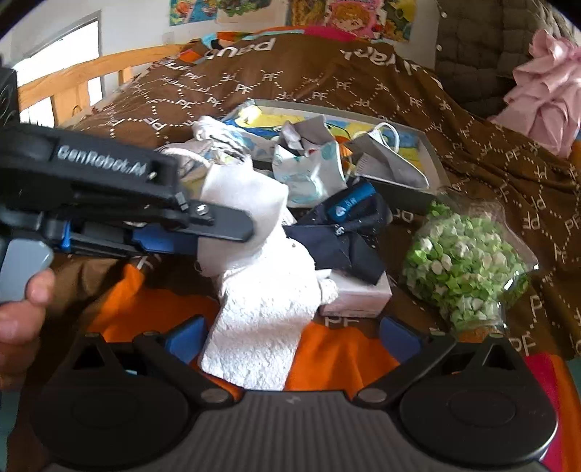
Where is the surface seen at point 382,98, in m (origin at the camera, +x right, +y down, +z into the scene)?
(0.199, -0.346, 0.515)

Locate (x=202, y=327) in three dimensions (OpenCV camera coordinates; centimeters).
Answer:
(-4.4, 3.6, 11.9)

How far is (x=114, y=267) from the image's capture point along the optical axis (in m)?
0.167

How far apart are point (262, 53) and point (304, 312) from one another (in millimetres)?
692

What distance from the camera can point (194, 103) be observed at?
1.473 ft

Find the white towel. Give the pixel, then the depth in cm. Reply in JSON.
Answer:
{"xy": [254, 320], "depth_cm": 15.0}

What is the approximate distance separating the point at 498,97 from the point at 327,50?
0.501m

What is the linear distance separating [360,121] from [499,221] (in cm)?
35.1

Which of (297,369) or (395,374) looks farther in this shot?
(297,369)

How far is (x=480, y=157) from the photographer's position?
41.7 cm

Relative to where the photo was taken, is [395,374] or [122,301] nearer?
[395,374]

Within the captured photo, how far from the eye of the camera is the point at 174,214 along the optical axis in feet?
0.328

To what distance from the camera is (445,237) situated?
0.734 feet

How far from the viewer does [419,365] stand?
0.217 ft

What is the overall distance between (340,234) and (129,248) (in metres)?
0.159

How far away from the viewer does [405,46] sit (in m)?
0.830

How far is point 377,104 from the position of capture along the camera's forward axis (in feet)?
1.700

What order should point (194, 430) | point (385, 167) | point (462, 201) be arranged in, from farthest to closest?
point (385, 167), point (462, 201), point (194, 430)
